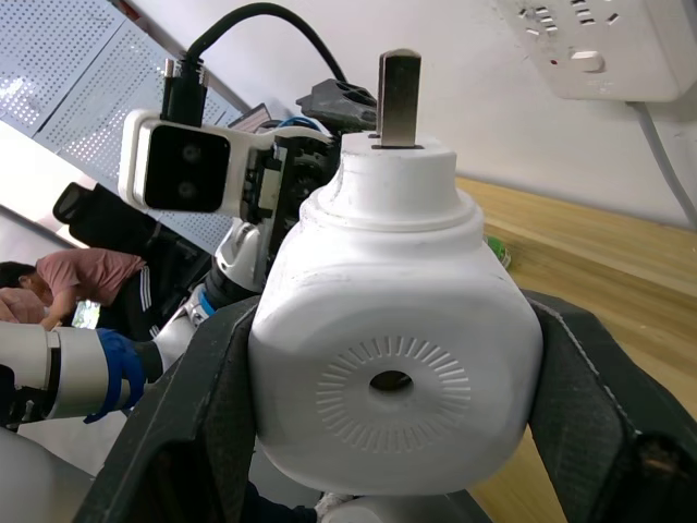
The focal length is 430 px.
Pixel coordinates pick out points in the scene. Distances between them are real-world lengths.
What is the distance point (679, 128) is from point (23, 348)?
485 mm

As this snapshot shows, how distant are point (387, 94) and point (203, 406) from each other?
0.062 metres

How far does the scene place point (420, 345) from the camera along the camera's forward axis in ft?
0.251

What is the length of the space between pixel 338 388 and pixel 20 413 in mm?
307

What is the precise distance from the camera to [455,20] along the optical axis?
0.367 m

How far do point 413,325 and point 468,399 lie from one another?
20mm

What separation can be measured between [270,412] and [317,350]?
0.72 inches

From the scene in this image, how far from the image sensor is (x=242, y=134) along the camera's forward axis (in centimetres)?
20.8

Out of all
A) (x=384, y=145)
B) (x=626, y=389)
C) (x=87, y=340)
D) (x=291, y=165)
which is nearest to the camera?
(x=626, y=389)

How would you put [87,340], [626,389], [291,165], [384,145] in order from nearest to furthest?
[626,389] → [384,145] → [291,165] → [87,340]

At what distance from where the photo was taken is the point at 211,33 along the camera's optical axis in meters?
0.211

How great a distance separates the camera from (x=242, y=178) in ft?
0.694

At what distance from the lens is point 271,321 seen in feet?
0.247

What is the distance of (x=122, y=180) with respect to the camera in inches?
7.88

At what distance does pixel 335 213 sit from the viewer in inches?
3.16

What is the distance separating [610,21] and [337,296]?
0.741 ft

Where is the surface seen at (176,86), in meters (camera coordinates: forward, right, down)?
(0.196, -0.081, -0.080)

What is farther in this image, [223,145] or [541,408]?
[223,145]

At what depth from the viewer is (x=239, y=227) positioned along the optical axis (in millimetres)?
318

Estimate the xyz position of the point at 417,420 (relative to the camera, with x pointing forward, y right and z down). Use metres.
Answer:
(0.084, 0.013, 0.032)

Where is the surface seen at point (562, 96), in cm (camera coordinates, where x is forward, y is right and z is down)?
(28.5, 14.4, -11.0)

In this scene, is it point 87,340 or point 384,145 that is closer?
point 384,145

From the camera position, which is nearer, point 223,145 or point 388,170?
point 388,170
